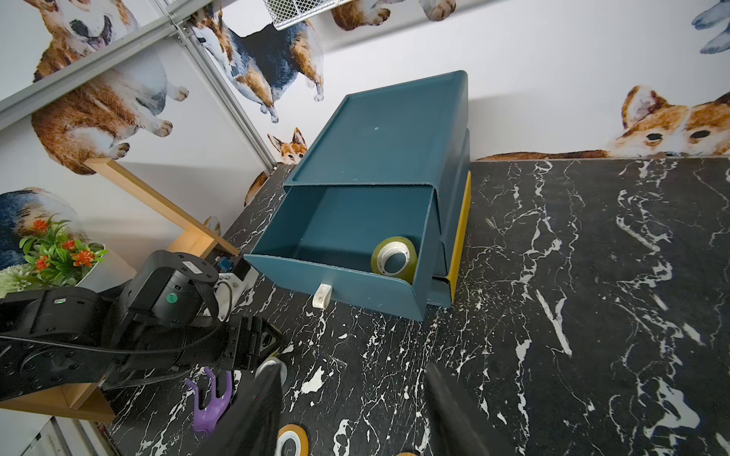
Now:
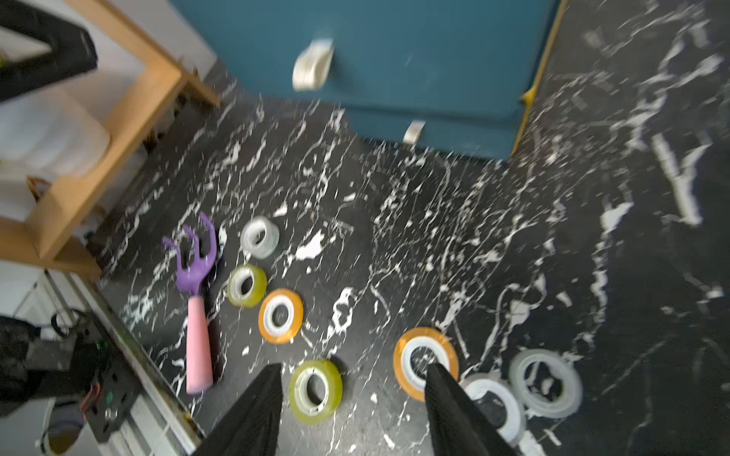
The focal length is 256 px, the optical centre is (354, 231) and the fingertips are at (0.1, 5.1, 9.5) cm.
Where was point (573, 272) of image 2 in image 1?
[504, 395]
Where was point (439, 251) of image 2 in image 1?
[412, 381]
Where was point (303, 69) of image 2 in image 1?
[318, 300]
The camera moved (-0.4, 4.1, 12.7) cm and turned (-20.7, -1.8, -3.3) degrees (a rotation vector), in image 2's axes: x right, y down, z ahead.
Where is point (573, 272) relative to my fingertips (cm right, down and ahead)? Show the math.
Match in image 1: (504, 395)
Lens distortion: small
With the camera's turn undone = (504, 395) rotated by (20.7, 1.8, 3.3) degrees = (486, 294)
Shift in x = 486 - 573 = -87 px
Pixels from centre = 486 - 354 = 132 px
Depth = (focal length · move right - pixels from centre · move ahead) / shift = (256 · (-0.4) - 132 · 12.7) / (-87) = (-102.4 - 1676.4) / (-87) = -1778.8 / (-87) = 20.4 cm
Right of the camera ≈ 17.6 cm
Down from the camera ≈ 3.1 cm
Offset = (right, down, depth) - fingertips = (17.6, 3.1, 20.4) - (0.1, 5.1, 9.5) = (17.5, -2.0, 10.9) cm
Between the fingers? no
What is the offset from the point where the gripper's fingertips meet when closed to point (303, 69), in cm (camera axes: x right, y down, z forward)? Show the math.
Match in image 1: (318, 300)
Lens distortion: small, but non-square pixels can throw off triangulation
Estimated depth ≈ 12.2 cm
Right of the camera ≈ -2.4 cm
Down from the camera ≈ -7.2 cm
Offset = (right, down, depth) - fingertips = (-2.4, -7.2, 12.2) - (0.1, 5.1, 9.5) = (-2.5, -12.3, 2.7) cm
Between the fingers? no
